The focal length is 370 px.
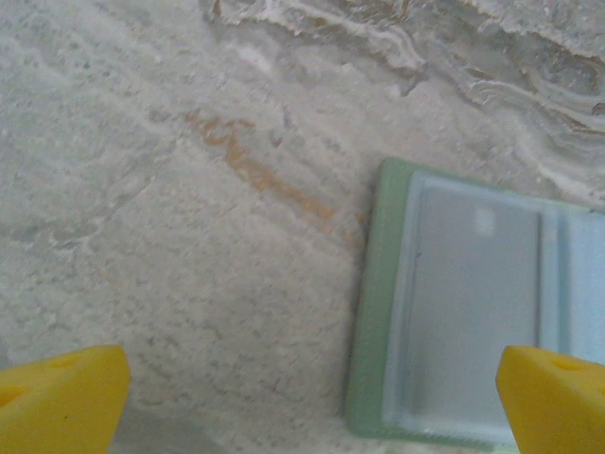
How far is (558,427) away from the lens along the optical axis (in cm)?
7.2

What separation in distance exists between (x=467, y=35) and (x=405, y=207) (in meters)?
0.10

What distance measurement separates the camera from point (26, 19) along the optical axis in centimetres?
14.9

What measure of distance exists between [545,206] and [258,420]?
0.15m

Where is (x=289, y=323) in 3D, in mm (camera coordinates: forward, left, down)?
(138, 6, 36)

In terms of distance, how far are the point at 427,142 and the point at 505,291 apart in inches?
2.77

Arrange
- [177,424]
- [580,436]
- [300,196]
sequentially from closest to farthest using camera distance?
[580,436] → [177,424] → [300,196]

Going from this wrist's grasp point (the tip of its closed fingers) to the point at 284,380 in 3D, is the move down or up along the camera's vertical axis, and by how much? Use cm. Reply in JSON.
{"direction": "down", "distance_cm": 2.0}

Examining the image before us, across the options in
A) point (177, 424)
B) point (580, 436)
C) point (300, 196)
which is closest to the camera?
point (580, 436)

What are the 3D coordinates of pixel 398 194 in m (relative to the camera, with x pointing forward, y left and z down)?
(0.147, -0.036, -0.013)

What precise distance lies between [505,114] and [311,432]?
0.532 ft

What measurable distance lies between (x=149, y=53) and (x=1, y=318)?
0.11 m

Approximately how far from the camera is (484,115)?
0.17 metres

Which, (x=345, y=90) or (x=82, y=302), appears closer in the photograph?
(x=82, y=302)

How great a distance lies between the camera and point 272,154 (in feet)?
0.50

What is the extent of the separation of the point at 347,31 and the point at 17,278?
16.7 centimetres

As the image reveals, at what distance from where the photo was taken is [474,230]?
0.15m

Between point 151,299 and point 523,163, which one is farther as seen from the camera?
point 523,163

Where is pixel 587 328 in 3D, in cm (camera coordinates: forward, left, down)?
(15.2, -11.7, 4.2)

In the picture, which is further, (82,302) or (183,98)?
(183,98)

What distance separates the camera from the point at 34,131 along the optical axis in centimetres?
14.0

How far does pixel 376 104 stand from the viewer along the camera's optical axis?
16.5cm

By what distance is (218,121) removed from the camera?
0.15 meters

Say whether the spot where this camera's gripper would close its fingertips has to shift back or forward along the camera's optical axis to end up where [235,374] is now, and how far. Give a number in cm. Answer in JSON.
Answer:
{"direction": "forward", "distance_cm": 3.9}

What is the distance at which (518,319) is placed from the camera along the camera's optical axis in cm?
14.4

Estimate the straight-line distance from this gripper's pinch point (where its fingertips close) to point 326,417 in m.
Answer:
0.05

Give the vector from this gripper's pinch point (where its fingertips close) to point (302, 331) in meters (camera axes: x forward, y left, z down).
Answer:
(0.046, 0.003, 0.004)
